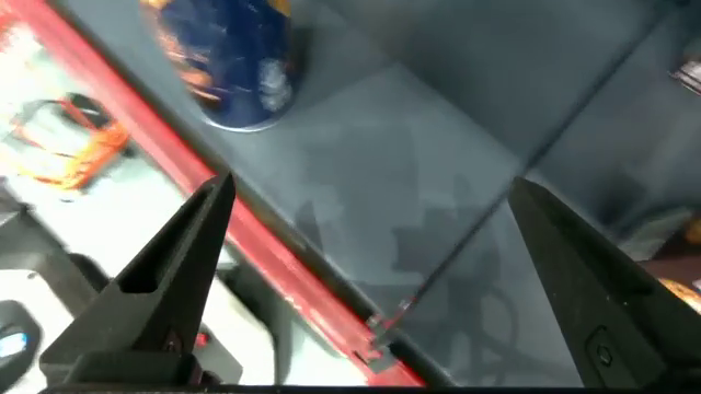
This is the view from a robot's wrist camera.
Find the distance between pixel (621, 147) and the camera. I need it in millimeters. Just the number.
221

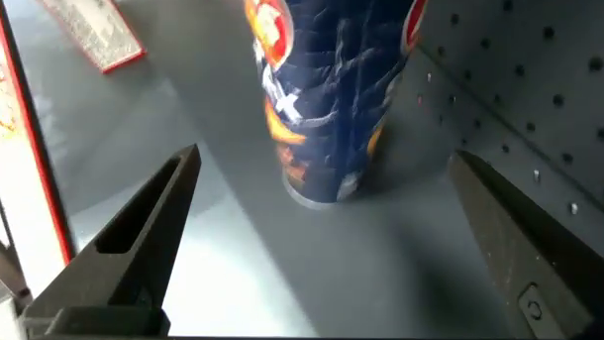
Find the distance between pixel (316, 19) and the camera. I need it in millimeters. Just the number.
100

